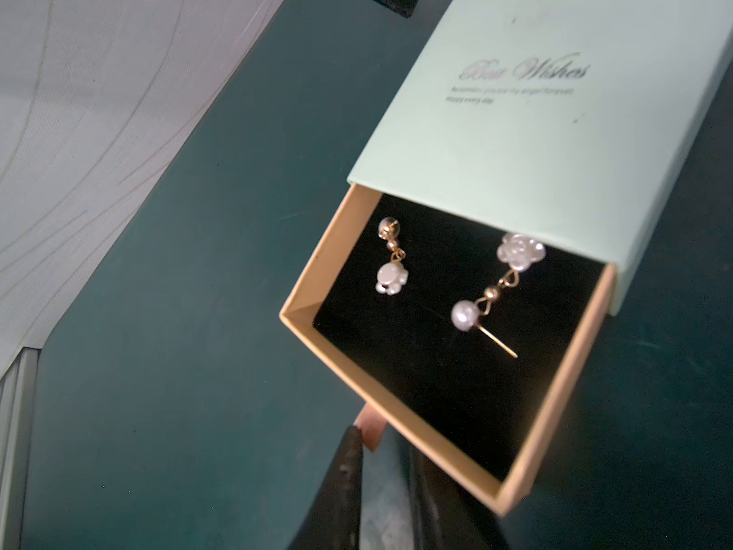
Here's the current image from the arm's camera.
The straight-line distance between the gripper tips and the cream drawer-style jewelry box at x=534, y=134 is 0.097 m.
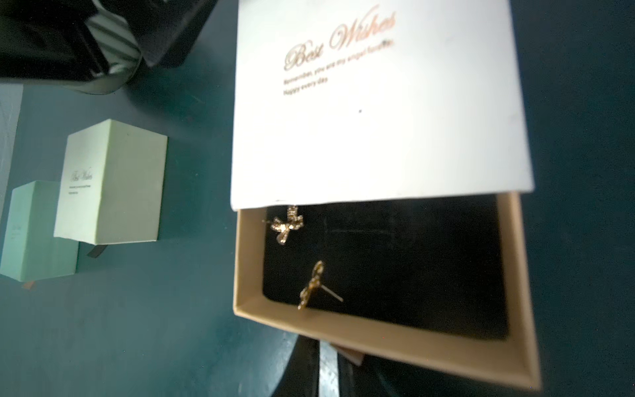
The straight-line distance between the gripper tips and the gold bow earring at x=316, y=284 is 0.018 m.
